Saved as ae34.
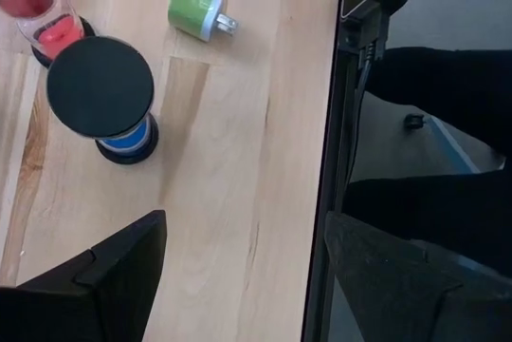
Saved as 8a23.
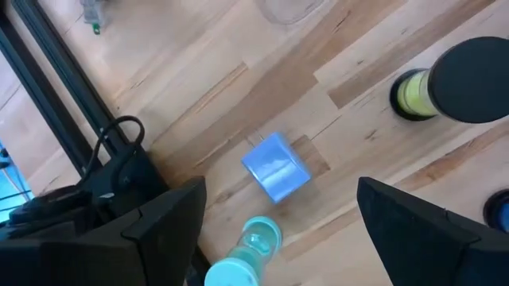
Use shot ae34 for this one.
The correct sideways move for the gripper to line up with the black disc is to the left.
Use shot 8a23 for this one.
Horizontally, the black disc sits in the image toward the right.
